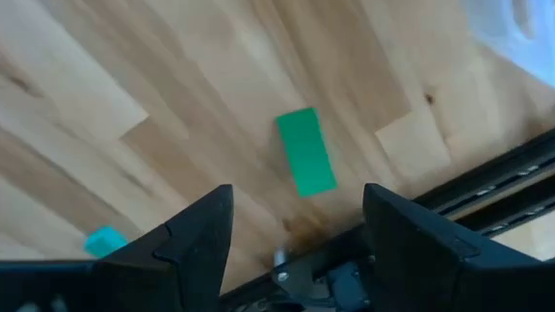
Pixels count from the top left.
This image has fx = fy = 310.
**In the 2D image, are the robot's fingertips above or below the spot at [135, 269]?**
Above

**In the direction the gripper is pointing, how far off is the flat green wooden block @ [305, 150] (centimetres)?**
Approximately 14.2cm

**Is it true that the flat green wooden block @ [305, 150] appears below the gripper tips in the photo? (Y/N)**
N

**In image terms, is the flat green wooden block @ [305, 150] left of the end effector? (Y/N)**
N

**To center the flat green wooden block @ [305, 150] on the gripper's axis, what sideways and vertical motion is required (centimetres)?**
1.7cm to the right, then 3.9cm down

